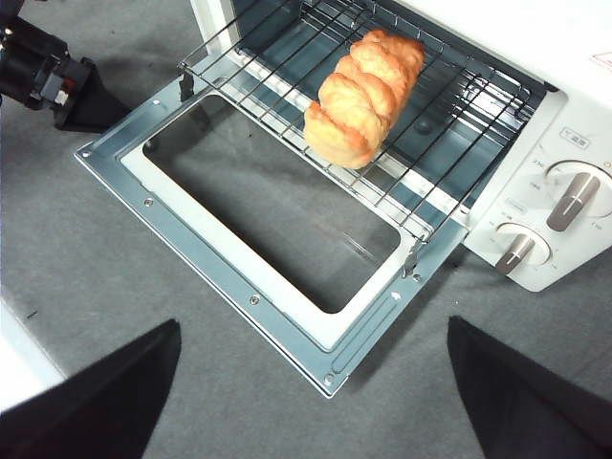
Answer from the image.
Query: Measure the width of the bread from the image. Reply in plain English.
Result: Around 0.055m across.
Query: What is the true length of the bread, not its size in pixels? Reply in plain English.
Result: close to 0.097m
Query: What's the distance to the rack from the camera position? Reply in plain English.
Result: Roughly 0.428m from the viewpoint.
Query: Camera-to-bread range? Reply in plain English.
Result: 0.291m.
